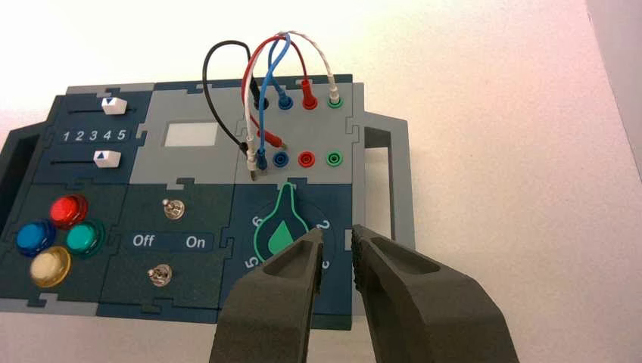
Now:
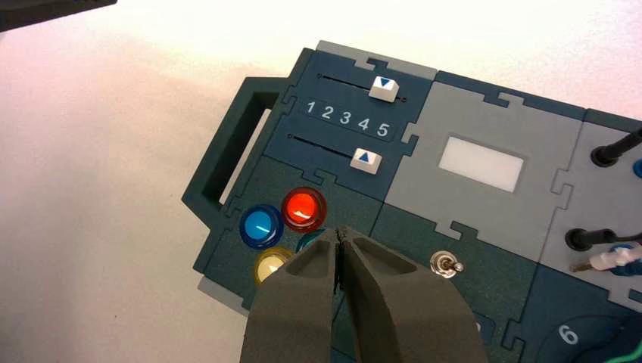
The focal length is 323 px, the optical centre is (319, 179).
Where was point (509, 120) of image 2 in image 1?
[205, 100]
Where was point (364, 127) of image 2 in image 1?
[108, 137]
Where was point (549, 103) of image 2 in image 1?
[227, 82]
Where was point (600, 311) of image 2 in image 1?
[274, 198]
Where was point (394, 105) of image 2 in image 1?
[128, 115]
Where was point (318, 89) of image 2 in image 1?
[70, 122]
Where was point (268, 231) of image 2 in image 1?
[39, 238]
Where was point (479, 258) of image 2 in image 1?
[197, 196]
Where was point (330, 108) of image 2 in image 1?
[81, 132]
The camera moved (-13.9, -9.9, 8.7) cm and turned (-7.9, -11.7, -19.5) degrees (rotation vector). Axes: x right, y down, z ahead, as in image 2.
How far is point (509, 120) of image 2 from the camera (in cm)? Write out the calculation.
Match in image 1: (205, 100)
Lens distortion: small
Without the rotation = (205, 100) rotated by (7.9, 11.7, 19.5) degrees = (310, 32)
Parallax in x = 310 - 509 = -199 px
Pixels from centre = 310 - 319 = -9 px
Depth = (focal length * move right - pixels from centre * move ahead) / parallax = (323 * (-13.9) - (-9) * 8.7) / (-199) = (-4489.7 - (-78.3)) / (-199) = -4411.4 / (-199) = 22.2 cm
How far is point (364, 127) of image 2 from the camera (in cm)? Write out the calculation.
Match in image 1: (108, 137)
Lens distortion: small
Without the rotation = (108, 137) rotated by (7.9, 11.7, 19.5) degrees = (216, 43)
Parallax in x = 216 - 364 = -148 px
Pixels from centre = 216 - 319 = -103 px
Depth = (focal length * move right - pixels from centre * move ahead) / parallax = (323 * (-13.9) - (-103) * 8.7) / (-148) = (-4489.7 - (-896.1)) / (-148) = -3593.6 / (-148) = 24.3 cm
